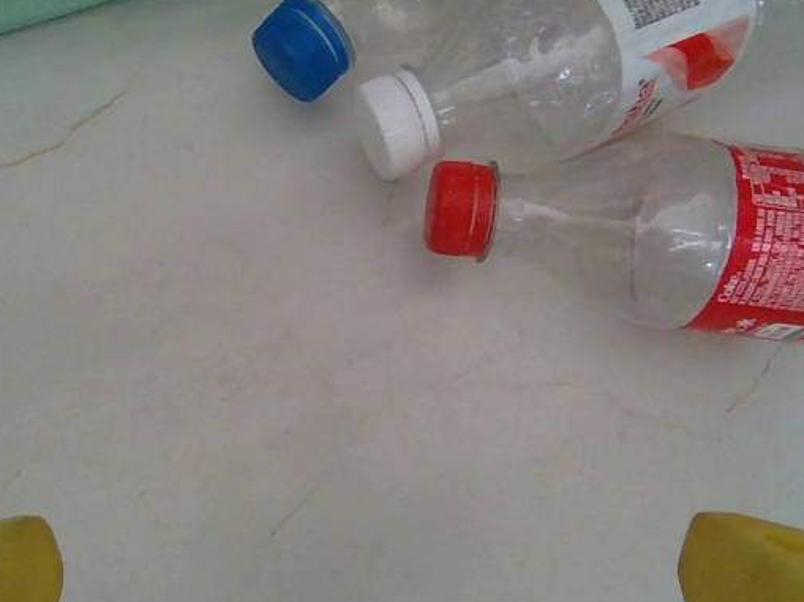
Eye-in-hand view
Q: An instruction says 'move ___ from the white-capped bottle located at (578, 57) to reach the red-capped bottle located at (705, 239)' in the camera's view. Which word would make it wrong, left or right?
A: left
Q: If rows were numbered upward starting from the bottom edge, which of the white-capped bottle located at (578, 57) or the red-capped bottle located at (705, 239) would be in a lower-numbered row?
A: the red-capped bottle
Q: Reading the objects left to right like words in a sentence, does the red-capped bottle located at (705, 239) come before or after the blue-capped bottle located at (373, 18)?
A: after
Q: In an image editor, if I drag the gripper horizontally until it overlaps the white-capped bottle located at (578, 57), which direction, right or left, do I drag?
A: right
